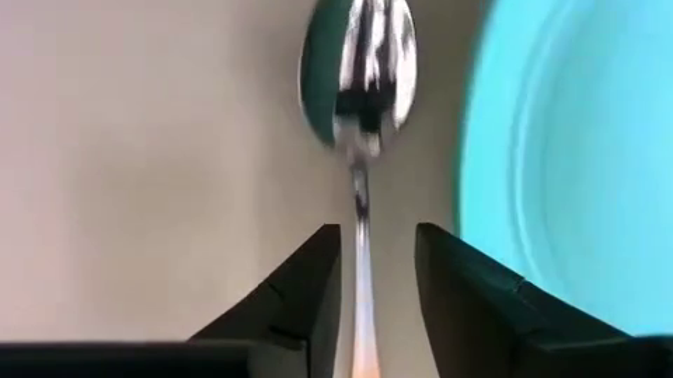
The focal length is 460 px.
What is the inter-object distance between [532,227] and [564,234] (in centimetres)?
1.3

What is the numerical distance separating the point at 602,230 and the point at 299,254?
115mm

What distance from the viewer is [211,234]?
0.143 meters

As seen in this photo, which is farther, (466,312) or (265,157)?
(265,157)

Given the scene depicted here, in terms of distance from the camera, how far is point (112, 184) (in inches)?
5.37

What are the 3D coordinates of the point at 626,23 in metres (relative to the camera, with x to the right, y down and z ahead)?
(0.090, -0.052, 0.138)

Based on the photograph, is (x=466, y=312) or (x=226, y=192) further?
(x=226, y=192)

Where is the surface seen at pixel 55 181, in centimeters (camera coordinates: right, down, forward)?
(-8.2, -0.2, 13.4)

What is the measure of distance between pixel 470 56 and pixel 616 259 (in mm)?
85

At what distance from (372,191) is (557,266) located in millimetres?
65

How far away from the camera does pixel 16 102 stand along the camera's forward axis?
128mm

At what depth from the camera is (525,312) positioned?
6.5 cm

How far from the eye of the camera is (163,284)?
0.144 metres

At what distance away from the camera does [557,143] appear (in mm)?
142

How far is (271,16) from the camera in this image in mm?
133

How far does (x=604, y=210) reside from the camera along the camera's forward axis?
15.0cm

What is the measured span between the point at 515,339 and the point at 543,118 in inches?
3.83

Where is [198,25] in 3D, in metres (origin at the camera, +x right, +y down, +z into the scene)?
(-0.040, -0.047, 0.130)

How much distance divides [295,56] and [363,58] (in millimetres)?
35

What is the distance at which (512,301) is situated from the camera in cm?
6.8

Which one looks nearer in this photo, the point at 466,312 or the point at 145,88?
the point at 466,312
